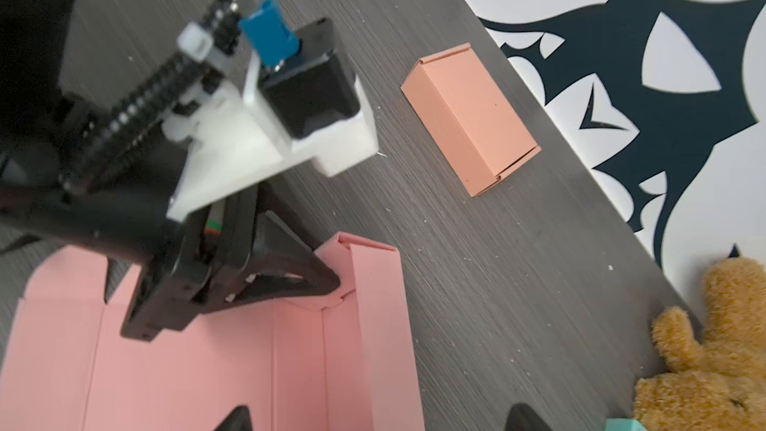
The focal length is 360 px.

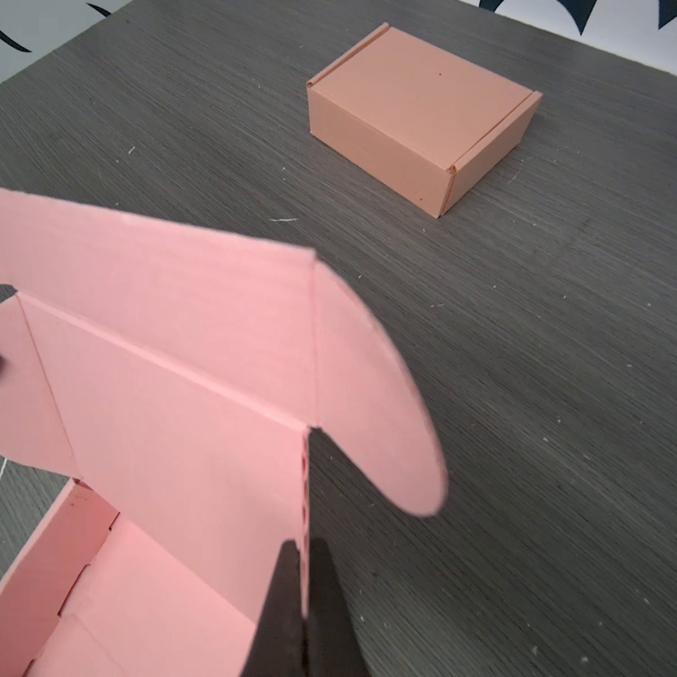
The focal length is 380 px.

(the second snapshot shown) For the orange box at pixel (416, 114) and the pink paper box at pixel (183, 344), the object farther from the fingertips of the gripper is the orange box.
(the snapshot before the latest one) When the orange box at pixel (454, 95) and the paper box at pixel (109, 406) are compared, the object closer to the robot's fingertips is the paper box.
